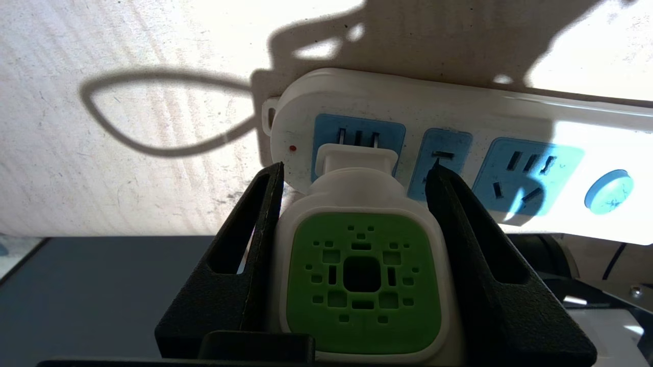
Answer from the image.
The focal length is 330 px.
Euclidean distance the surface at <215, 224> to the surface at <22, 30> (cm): 13.8
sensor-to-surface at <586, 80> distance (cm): 14.1
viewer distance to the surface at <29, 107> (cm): 17.5
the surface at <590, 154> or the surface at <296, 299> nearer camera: surface at <296, 299>
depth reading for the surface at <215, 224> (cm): 22.5
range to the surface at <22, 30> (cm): 14.8
